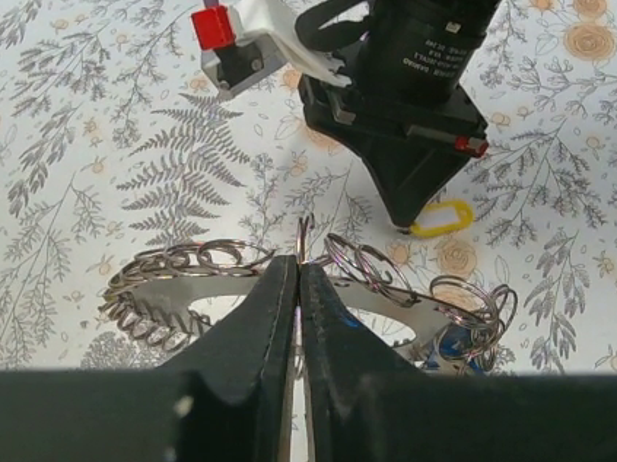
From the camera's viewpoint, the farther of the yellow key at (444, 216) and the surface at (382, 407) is the yellow key at (444, 216).
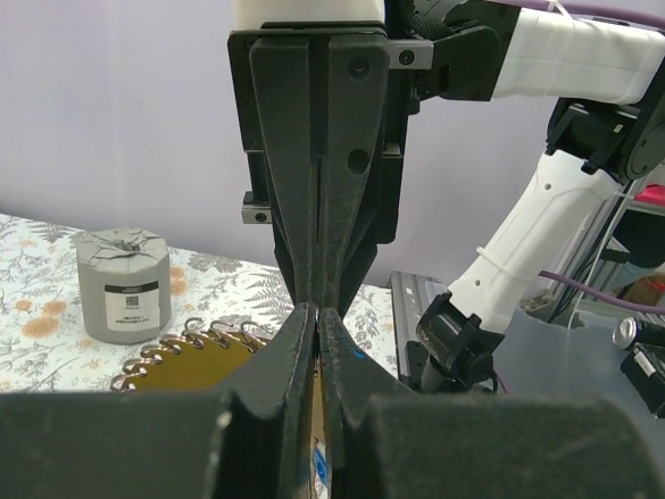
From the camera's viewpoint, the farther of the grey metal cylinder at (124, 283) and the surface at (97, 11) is the surface at (97, 11).
